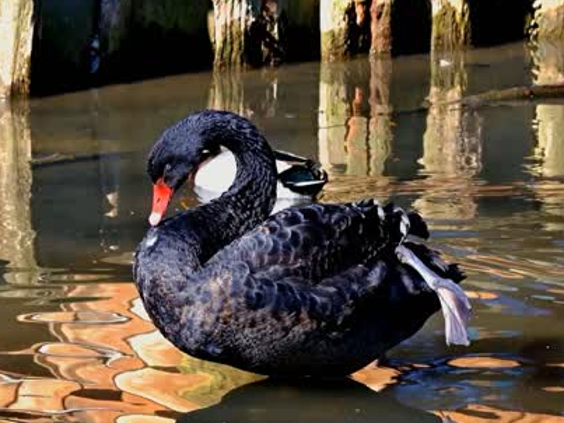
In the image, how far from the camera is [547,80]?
48.9 ft

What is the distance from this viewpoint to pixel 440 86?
580 inches

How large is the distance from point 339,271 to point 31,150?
570 centimetres

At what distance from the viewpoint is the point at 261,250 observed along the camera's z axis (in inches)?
251

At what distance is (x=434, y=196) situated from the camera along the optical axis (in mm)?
10070

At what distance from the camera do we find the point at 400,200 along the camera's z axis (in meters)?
9.99

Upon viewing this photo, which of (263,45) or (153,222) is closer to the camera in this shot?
(153,222)

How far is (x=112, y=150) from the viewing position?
39.0ft

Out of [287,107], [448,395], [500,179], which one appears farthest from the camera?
[287,107]

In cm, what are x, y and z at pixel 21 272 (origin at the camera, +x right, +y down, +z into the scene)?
(-131, 31, 843)

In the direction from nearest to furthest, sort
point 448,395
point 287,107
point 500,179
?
1. point 448,395
2. point 500,179
3. point 287,107

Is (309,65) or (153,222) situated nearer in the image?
(153,222)

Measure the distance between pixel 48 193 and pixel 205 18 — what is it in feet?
18.3

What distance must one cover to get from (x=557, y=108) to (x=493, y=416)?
729 cm

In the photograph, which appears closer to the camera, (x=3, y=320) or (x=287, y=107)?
(x=3, y=320)

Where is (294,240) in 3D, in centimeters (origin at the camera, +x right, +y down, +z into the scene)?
(5, 11, 645)

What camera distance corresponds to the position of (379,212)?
6.76 m

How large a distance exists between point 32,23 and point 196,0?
2273mm

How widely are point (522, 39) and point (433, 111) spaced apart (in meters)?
4.40

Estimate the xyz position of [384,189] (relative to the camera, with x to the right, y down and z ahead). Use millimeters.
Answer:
(626, -133, 10335)

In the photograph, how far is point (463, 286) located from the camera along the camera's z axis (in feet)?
26.5

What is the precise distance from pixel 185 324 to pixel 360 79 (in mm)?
9020

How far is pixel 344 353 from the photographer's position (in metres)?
6.48
